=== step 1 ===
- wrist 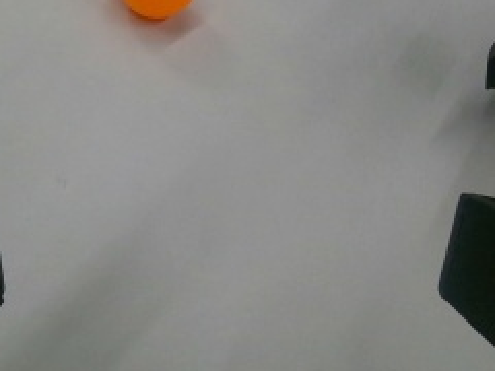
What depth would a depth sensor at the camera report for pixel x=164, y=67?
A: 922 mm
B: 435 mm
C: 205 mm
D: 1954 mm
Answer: C
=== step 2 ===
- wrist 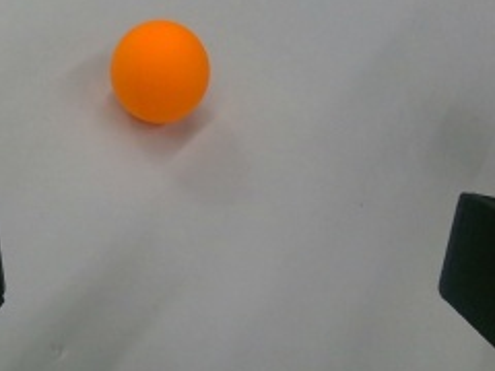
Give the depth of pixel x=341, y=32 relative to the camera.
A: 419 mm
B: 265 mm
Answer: B
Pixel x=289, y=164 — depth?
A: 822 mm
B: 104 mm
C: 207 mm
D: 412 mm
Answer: C
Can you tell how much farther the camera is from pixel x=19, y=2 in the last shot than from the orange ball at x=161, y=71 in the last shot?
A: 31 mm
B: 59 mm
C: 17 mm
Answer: A
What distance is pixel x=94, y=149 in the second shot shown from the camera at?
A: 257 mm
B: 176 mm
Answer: B
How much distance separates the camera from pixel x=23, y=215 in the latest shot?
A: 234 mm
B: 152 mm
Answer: B
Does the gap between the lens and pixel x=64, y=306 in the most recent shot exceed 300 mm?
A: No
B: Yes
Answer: A
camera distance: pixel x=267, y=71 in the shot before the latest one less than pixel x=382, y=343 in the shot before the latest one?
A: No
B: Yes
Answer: A
